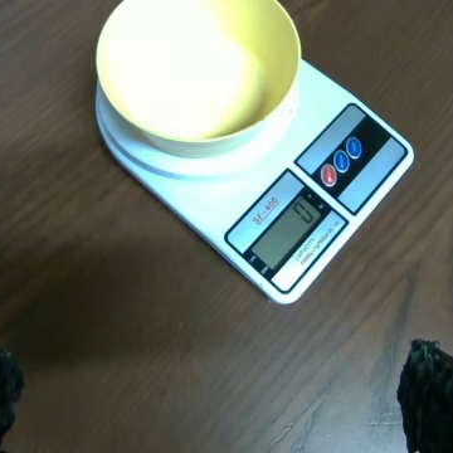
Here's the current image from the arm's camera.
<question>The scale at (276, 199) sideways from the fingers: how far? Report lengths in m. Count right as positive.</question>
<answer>0.042</answer>
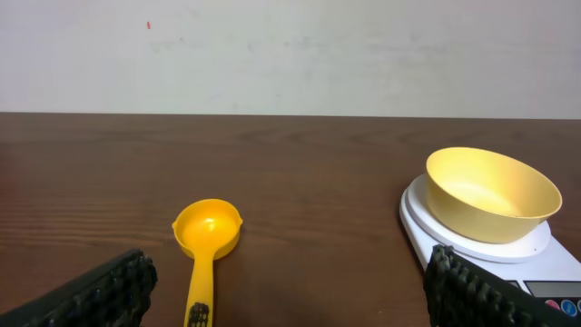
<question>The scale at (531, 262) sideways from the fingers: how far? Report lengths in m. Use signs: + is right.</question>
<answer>0.226</answer>
